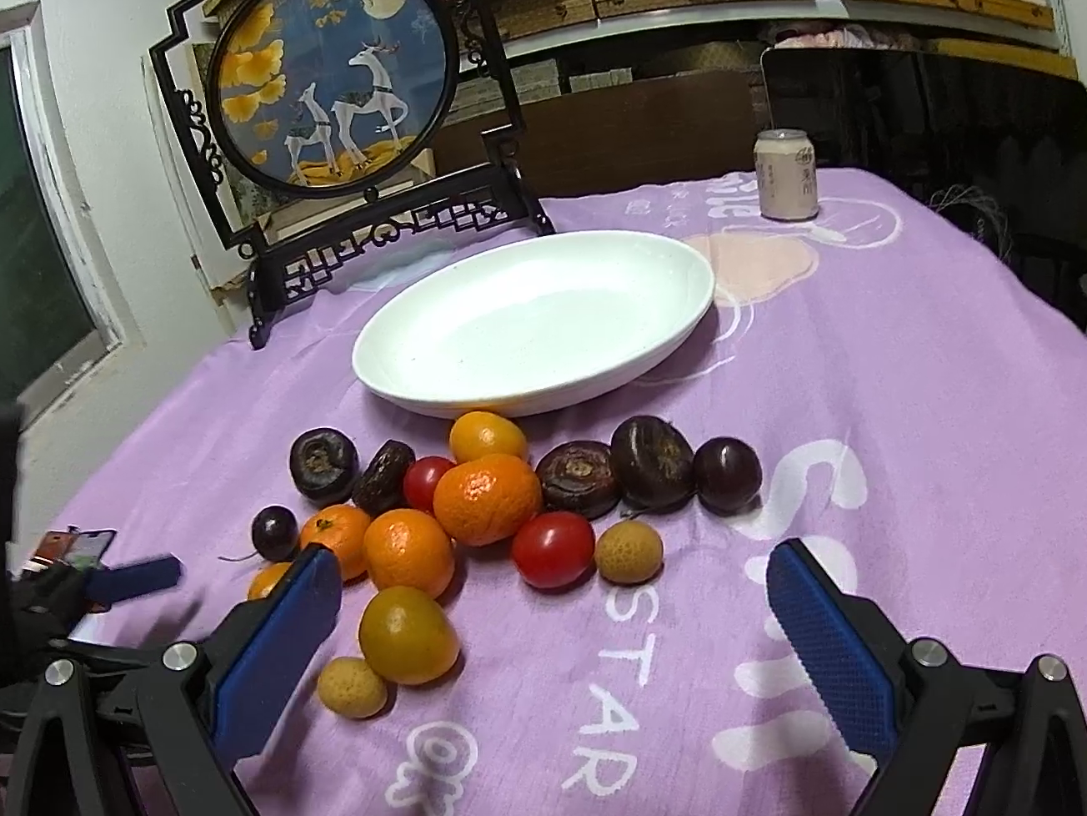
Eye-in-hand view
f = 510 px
Query: if the fingers only open to 60 millimeters, is the small tan fruit located at (630,553) too wide for them?
Result: No
Query: Please state how far the small tan fruit located at (630,553) has to travel left/right, up/down and forward/back, in directions relative to the camera, to get to the white oval plate located at (547,323). (Unit: millimeters)
Result: Left: 34 millimeters, up: 113 millimeters, forward: 200 millimeters
